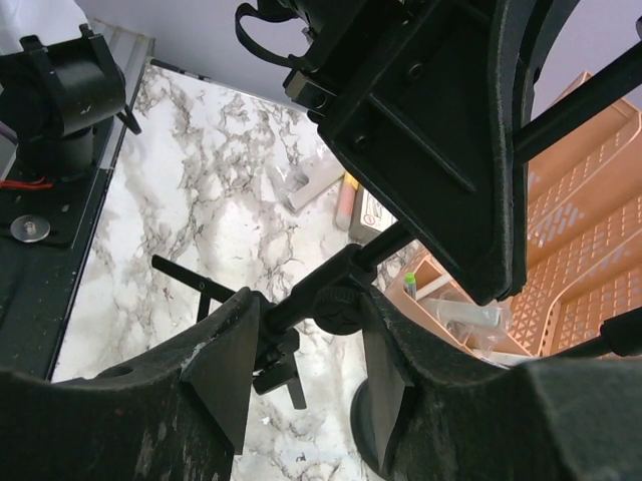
From where the camera stands, is the point at column 77, row 109 or the point at column 559, row 87 closer?
the point at column 77, row 109
Distance, the point at column 537, row 278 to the point at column 379, row 102? Use millimeters.
559 mm
how far is it the point at column 447, row 320 to the point at column 105, row 61
Use millimeters.
400 mm
How far is the point at column 379, row 102 from me, looking through this camera? Use millimeters.
134 mm
How far does the camera sit from the point at column 447, row 320? Use millimeters.
409 mm
